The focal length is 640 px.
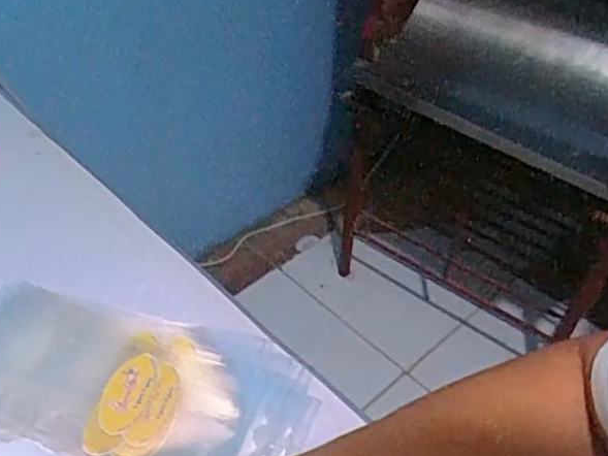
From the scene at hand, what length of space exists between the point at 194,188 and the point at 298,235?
0.291 metres

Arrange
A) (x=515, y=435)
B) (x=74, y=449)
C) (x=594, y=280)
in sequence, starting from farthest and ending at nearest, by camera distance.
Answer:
(x=594, y=280) > (x=74, y=449) > (x=515, y=435)

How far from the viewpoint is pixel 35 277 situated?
0.544 m

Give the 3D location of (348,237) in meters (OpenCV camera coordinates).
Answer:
(0.106, 0.024, 1.566)

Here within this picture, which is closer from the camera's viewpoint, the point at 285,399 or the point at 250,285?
the point at 285,399

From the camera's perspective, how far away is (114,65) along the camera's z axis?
1311 mm

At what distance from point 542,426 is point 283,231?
1.311 m

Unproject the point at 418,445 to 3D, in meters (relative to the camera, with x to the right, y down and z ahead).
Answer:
(0.059, 0.113, 0.336)

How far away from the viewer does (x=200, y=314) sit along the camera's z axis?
1.693 feet

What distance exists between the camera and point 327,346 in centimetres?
152.1

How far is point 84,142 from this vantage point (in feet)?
4.991

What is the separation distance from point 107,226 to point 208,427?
0.243 m

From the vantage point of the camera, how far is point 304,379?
0.482m

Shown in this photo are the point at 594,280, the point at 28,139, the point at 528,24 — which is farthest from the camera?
the point at 594,280

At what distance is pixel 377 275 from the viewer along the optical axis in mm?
1578

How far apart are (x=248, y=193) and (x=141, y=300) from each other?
1.029 metres

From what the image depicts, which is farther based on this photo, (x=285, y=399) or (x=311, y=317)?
(x=311, y=317)

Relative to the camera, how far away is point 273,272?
154.3 cm

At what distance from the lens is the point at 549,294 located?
4.408 ft

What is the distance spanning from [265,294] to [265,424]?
109.8cm

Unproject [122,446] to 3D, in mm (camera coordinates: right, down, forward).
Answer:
(-124, 149, 421)

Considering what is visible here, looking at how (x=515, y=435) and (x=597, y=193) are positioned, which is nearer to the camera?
(x=515, y=435)

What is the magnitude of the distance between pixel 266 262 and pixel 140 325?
3.447ft
